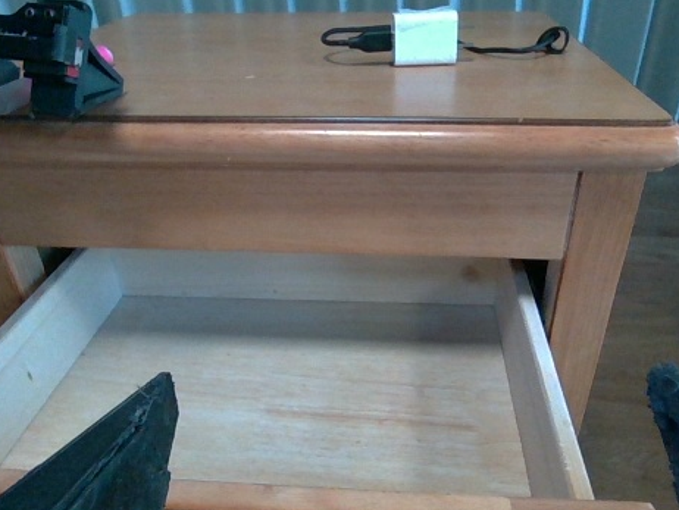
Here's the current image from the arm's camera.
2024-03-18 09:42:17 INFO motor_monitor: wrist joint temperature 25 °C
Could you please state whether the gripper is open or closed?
The gripper appears to be open, as its dark fingers are spread wide apart.

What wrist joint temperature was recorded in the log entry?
The recorded wrist joint temperature was 25 °C.

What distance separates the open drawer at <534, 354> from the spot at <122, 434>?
They're about 12.1 inches apart.

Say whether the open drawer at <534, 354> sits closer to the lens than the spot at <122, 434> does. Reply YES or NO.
NO.

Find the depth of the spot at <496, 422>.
Looks like 15.6 inches.

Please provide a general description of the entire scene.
The photograph shows a piece of wooden furniture, with dark gripper fingers visible at the lower edges of the view. A white block-shaped item with black cables rests on top, and a black device is partly visible at the left. A bluish-grey curtain hangs in the background.

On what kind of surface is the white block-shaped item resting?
A brown wooden tabletop.

